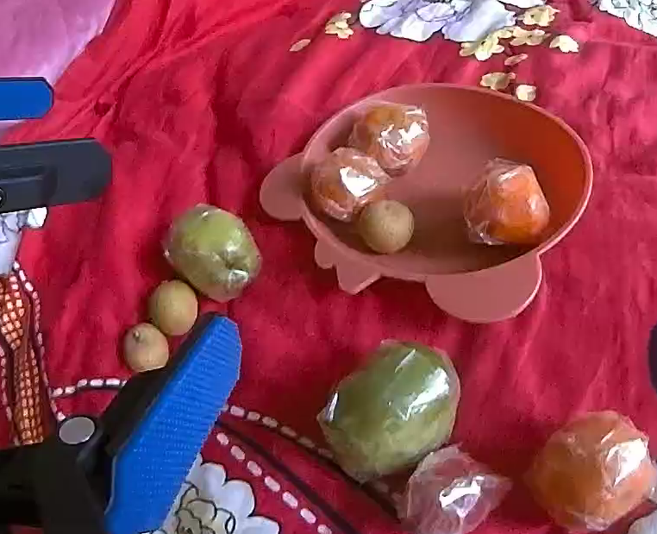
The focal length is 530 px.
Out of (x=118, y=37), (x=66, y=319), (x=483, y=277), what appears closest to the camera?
(x=483, y=277)

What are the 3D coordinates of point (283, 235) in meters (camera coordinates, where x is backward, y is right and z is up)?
(-0.271, -0.023, 0.016)

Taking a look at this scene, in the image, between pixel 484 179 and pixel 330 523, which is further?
pixel 484 179

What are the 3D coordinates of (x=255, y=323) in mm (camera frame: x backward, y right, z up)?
(-247, -35, -27)

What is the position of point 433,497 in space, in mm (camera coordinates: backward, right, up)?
(-161, 30, -77)

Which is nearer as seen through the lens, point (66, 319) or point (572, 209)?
point (572, 209)

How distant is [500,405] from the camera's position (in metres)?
0.194

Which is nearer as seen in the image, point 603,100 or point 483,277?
point 483,277

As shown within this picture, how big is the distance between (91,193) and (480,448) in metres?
0.159

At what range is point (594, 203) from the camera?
23.4 centimetres

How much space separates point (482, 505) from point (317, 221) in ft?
0.510

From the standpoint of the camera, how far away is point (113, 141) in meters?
0.377

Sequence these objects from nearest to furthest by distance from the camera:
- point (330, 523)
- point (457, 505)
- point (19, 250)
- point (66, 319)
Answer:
point (457, 505) < point (330, 523) < point (66, 319) < point (19, 250)

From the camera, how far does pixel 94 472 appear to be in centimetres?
7.8

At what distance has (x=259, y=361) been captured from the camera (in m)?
0.235

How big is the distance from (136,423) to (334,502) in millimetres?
124

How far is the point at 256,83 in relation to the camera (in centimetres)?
35.5

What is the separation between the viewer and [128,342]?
24.1cm

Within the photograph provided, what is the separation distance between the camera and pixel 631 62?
287 mm

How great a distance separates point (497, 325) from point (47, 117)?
1.310ft

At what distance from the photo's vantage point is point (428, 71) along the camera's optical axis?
336 millimetres

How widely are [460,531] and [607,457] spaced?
53 millimetres

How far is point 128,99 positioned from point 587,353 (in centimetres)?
37.9
